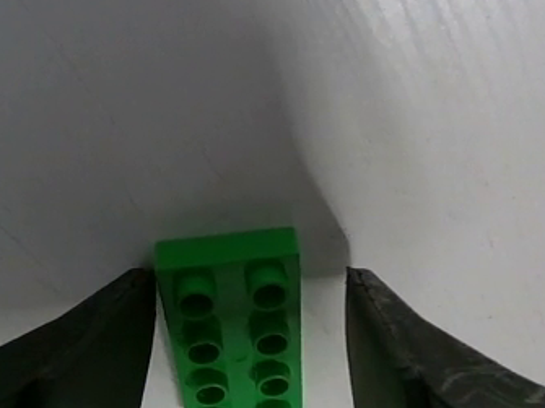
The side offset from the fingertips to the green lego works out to 0.4 cm to the left.
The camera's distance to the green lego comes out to 14.4 cm.
